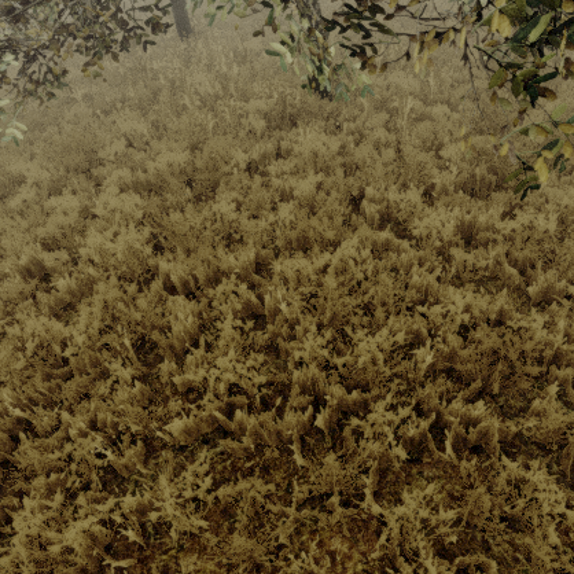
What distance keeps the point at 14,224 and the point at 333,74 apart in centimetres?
460

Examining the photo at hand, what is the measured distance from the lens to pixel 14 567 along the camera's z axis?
330cm

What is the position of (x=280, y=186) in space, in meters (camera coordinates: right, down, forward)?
(-0.09, -1.51, 6.38)

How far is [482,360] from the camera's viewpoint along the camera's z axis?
3761mm

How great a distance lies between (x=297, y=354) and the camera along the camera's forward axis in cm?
392

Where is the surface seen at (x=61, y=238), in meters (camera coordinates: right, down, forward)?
(-3.04, -0.68, 5.87)

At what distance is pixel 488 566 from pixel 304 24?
16.8 ft

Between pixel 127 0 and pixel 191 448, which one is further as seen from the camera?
pixel 127 0

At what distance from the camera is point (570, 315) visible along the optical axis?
13.8 ft

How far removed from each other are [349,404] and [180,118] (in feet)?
20.5

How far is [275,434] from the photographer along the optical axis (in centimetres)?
375

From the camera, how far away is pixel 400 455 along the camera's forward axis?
10.9ft

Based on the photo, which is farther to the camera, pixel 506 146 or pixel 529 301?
pixel 529 301

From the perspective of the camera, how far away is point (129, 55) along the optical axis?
1133cm

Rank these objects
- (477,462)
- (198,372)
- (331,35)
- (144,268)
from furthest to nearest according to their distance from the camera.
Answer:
(331,35), (144,268), (198,372), (477,462)

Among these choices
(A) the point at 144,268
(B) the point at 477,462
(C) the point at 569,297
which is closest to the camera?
(B) the point at 477,462

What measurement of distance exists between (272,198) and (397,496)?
12.7ft

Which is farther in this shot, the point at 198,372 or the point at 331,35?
the point at 331,35

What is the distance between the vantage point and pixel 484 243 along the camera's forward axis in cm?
513

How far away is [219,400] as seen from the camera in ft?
13.2

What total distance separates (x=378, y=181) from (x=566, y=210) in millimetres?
2279

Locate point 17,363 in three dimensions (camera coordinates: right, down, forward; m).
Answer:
(-2.62, 0.72, 4.33)

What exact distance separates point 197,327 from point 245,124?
4.34 meters
